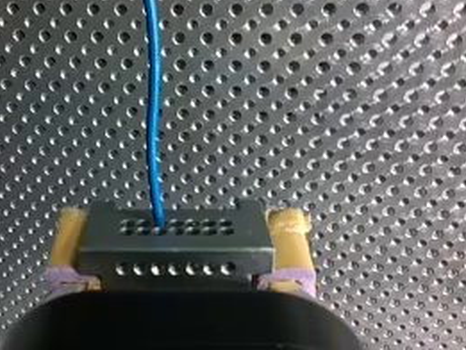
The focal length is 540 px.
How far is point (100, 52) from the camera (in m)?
0.40
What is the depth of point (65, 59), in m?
0.40
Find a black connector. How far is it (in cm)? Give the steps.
Pixel: (179, 258)
Opposite edges: (79, 245), (270, 245)
Apparent span = 270 - 79 = 191 px
True span ≈ 4.0 cm
Depth = focal length · true span / apparent span = 540 · 4.0 / 191 = 11.3 cm
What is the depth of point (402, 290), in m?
0.47
